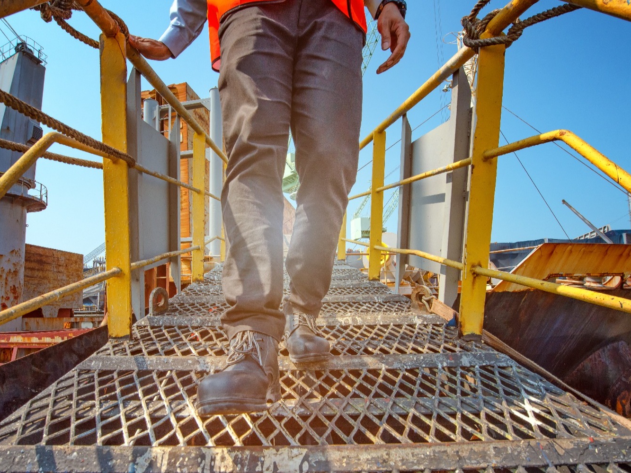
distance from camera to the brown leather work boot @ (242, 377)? 35.8 inches
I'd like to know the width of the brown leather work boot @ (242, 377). 5.0 inches
